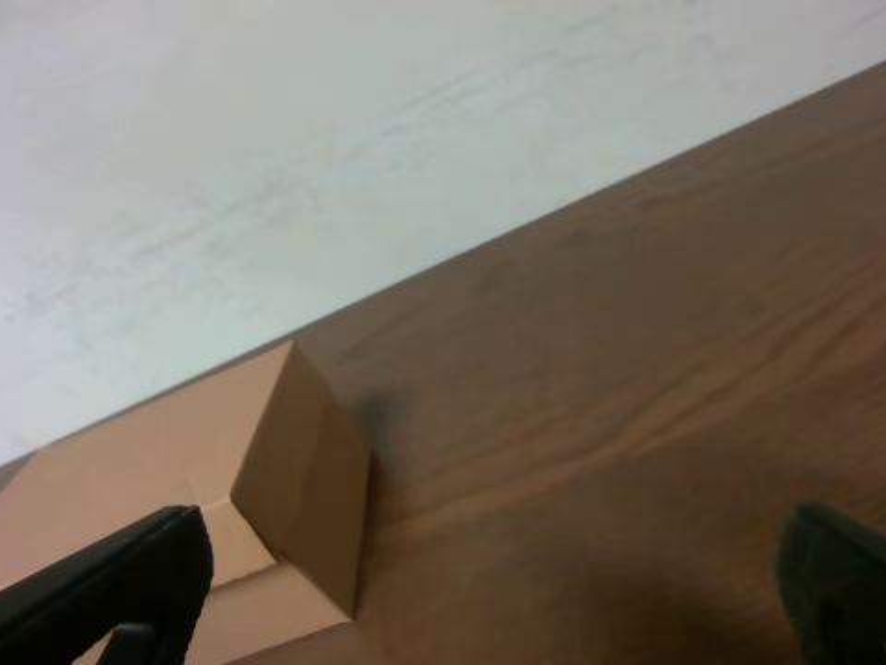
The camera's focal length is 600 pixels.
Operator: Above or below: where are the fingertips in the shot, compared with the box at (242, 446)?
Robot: In the shot, the fingertips are below the box at (242, 446).
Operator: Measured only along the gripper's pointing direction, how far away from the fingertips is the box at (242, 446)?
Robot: Approx. 6.5 in.
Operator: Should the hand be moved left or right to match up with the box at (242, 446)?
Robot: Left, as far as I can tell.
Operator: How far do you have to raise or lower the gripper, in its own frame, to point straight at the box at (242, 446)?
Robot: It's 3.9 in down.
